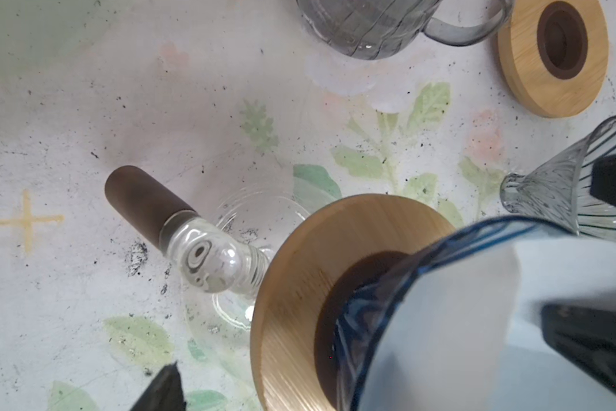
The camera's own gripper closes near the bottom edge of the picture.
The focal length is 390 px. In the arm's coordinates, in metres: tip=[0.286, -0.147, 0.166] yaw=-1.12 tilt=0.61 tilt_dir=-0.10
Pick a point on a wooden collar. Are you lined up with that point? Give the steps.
Wooden collar: pixel (297, 314)
Going straight down, the gripper lands at: (244, 337)
Gap right in the picture: about 0.018 m
Gap up in the picture: about 0.006 m
Picture right, in the arm's axes = (cos(yaw), sin(yaw)) = (cos(-1.12), sin(-1.12)) = (0.436, -0.900)
Picture up, in the arm's axes = (-sin(yaw), cos(yaw)) = (0.900, 0.436)
Move = gap right * picture right + gap up * picture up = 0.018 * (0.436, -0.900) + 0.006 * (0.900, 0.436) = (0.013, -0.014) m
Goal = tip + move = (0.286, -0.147) + (0.013, -0.014) = (0.299, -0.161) m
Distance to move = sqrt(0.013^2 + (-0.014)^2) = 0.019 m
Lined up (within 0.02 m)? 0.019 < 0.02, so yes
